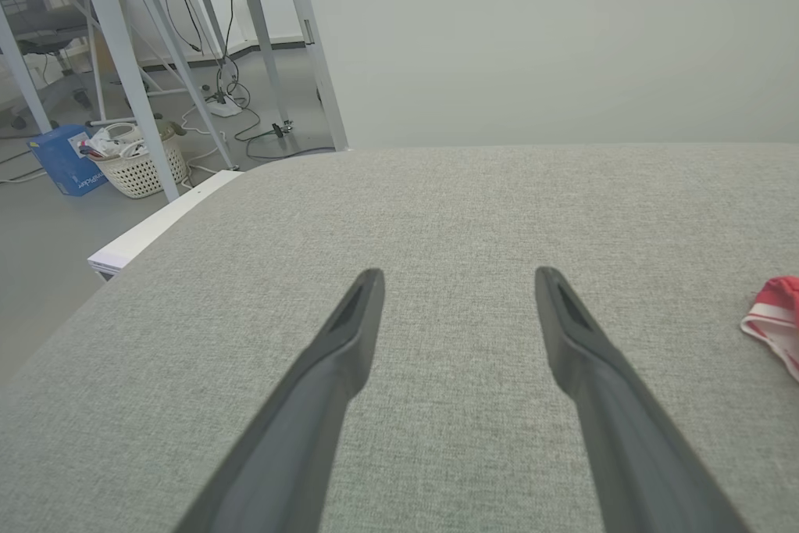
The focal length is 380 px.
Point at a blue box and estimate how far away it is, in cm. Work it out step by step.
Position in the image: (74, 172)
Edge pixels: (53, 129), (82, 194)
Span in pixels = √((82 - 53)² + (194 - 129)²) = 71 px
Real span ≈ 23.0 cm
Distance = focal length × real span / span in pixels = 380 × 23.0 / 71 = 123.1 cm
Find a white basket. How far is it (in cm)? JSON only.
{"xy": [130, 172], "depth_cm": 117.9}
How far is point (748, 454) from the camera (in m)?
0.148
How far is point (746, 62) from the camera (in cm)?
49.4
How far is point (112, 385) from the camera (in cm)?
21.0
